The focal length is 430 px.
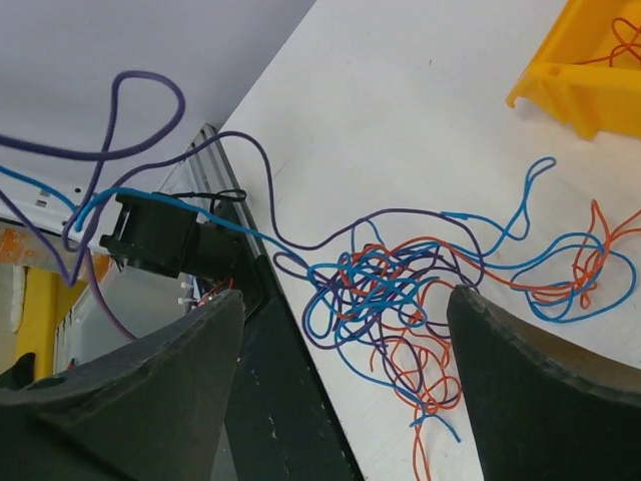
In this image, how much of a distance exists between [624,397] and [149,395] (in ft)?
0.251

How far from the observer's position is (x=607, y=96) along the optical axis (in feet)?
0.753

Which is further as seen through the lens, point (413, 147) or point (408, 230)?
point (413, 147)

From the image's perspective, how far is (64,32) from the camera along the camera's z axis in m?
0.619

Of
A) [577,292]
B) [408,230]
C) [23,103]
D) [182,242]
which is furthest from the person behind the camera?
[23,103]

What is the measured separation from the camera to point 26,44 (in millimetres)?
616

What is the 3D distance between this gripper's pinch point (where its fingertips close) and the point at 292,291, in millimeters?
313

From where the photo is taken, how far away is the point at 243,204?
0.587 m

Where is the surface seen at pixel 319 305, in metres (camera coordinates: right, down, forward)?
(0.000, 0.063, 0.425)

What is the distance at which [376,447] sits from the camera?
1.083ft

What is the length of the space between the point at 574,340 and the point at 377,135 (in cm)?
27.2

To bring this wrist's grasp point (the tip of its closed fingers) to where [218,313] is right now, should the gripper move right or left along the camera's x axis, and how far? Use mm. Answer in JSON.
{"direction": "left", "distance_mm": 37}

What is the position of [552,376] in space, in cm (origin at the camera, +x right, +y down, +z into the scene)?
(4.0, 2.4, 7.2)

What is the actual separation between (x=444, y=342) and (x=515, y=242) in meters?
0.091

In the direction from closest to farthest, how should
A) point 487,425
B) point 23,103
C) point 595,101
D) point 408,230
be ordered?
point 487,425
point 595,101
point 408,230
point 23,103

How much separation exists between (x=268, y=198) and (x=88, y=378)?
0.477 meters

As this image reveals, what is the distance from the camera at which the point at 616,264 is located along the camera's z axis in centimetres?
25.5

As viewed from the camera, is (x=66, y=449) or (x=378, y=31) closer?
(x=66, y=449)

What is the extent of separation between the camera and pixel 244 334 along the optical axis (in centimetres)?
49.0

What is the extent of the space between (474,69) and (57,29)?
1.855 ft

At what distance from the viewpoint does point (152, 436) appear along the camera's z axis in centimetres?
8.2

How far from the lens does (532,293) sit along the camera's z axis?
11.21 inches

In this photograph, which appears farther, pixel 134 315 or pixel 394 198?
pixel 134 315

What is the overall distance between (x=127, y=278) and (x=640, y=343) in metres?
0.748

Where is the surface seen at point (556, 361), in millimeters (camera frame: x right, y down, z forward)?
(45, 23, 79)

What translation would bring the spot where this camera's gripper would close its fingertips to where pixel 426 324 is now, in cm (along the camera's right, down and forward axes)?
(7.2, 4.5, 17.6)

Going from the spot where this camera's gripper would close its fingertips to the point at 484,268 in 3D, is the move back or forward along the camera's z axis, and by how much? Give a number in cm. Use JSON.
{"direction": "forward", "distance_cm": 16.4}
